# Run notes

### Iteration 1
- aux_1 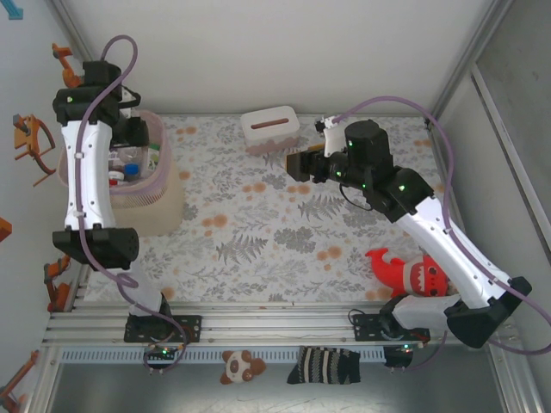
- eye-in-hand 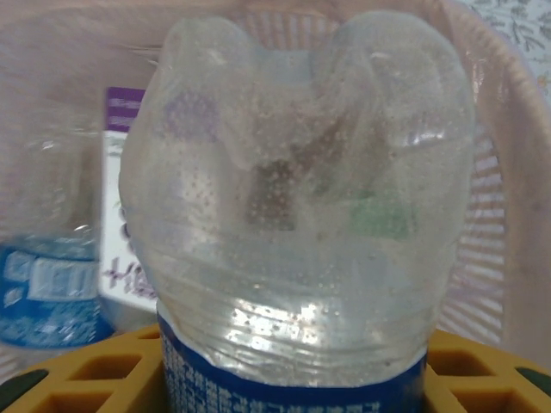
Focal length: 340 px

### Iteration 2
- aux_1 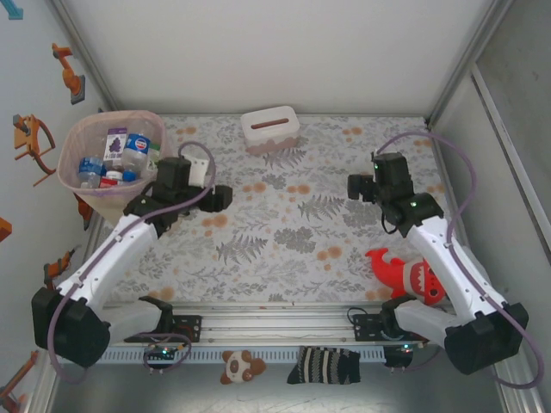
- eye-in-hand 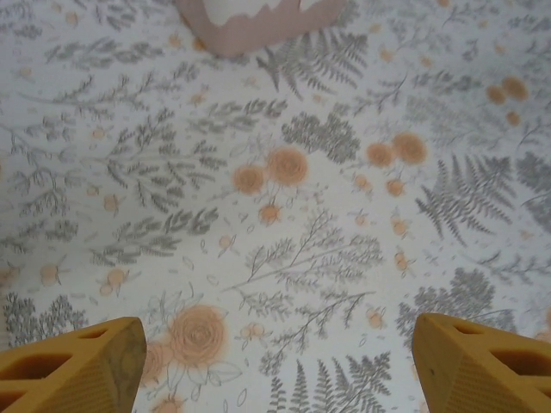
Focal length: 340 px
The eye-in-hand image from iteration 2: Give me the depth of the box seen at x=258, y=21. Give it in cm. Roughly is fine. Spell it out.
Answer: Thirty-three centimetres.
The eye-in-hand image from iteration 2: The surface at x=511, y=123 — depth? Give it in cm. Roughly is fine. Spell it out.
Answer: Forty-three centimetres.
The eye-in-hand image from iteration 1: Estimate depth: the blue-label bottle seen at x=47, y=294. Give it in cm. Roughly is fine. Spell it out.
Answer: Sixteen centimetres.
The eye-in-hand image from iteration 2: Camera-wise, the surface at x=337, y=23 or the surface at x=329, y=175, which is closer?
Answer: The surface at x=329, y=175.
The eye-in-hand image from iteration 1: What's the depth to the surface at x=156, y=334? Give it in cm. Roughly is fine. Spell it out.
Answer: Eight centimetres.
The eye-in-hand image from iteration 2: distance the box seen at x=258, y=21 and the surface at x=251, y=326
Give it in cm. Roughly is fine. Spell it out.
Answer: Twenty-eight centimetres.
